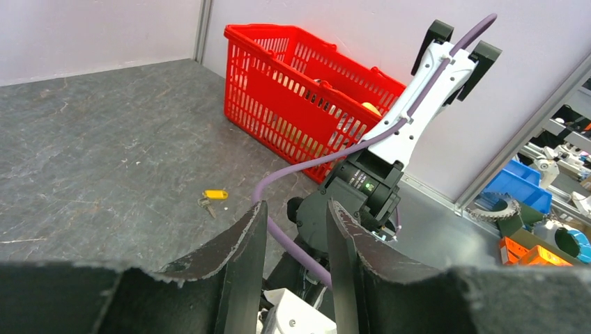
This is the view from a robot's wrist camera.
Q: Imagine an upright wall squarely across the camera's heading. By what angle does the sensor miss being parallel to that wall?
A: 35°
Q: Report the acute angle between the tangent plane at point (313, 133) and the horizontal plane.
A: 81°
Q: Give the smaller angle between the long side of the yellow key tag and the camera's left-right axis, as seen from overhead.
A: 17°
